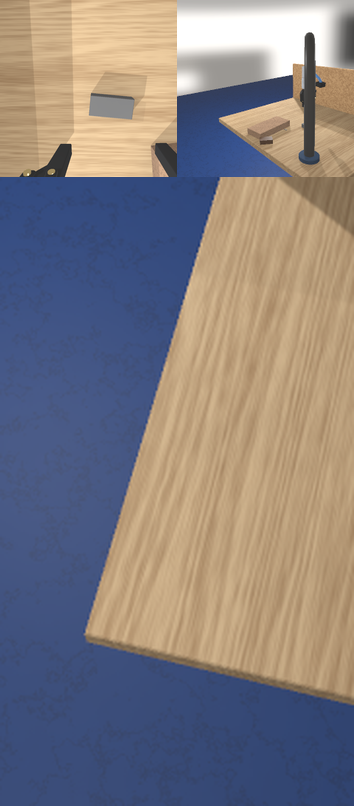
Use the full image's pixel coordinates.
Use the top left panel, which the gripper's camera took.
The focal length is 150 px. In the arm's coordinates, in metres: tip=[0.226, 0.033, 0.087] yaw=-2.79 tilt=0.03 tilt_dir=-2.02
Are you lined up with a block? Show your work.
Block: at (111, 106)
Going straight down, the gripper lands at: (106, 111)
Error right in the picture ~ 0.008 m
Error up in the picture ~ 0.009 m
Picture right, in the arm's axes = (cos(yaw), sin(yaw)) = (cos(-2.79), sin(-2.79)) = (-0.939, -0.344)
Picture up, in the arm's axes = (-sin(yaw), cos(yaw)) = (0.344, -0.939)
Move = error right * picture right + error up * picture up = 0.008 * (-0.939, -0.344) + 0.009 * (0.344, -0.939) = (-0.004, -0.011) m
Goal = tip + move = (0.226, 0.033) + (-0.004, -0.011) = (0.222, 0.022) m
Distance to move = sqrt((-0.004)**2 + (-0.011)**2) = 0.012 m
Lined up (within 0.02 m)? 0.012 < 0.02, so yes
